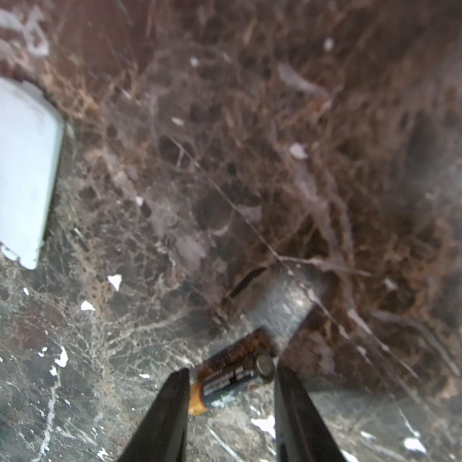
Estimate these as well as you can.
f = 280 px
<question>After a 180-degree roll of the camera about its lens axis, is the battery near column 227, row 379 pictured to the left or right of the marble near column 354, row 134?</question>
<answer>Right.</answer>
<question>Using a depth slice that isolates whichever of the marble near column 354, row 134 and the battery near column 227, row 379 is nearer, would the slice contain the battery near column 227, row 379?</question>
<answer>No.</answer>
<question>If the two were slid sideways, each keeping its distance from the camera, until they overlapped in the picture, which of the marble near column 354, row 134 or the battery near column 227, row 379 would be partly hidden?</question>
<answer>The battery.</answer>
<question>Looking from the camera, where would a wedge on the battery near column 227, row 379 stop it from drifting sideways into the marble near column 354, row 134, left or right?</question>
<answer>Right.</answer>
